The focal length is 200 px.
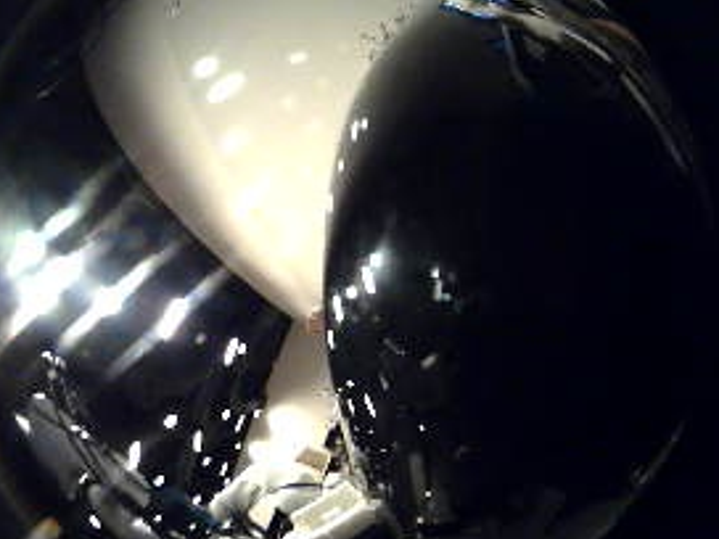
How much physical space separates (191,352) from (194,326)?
51.5 cm

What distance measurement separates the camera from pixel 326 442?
4.007m

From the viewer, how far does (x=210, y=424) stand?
9.946 feet

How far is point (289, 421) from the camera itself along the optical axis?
4.397 meters

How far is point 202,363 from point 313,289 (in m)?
2.904

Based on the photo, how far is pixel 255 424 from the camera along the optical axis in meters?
4.321

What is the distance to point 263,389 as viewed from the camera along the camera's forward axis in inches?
191.92

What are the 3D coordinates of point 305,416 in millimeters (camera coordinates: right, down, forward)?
(-1406, 3894, 4475)

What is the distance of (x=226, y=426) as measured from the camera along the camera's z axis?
3.484 metres

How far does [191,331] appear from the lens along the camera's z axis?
272.0 centimetres

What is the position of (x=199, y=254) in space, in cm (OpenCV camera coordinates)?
(-262.2, -23.6, 273.1)

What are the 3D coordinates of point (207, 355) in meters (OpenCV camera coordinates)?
(-2.903, 1.665, 3.066)

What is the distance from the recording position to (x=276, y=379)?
5.086 m

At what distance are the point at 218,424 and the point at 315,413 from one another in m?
2.496

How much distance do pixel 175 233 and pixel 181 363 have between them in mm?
2203

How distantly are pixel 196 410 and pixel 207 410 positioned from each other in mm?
307

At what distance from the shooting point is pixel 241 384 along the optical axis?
405.3 cm
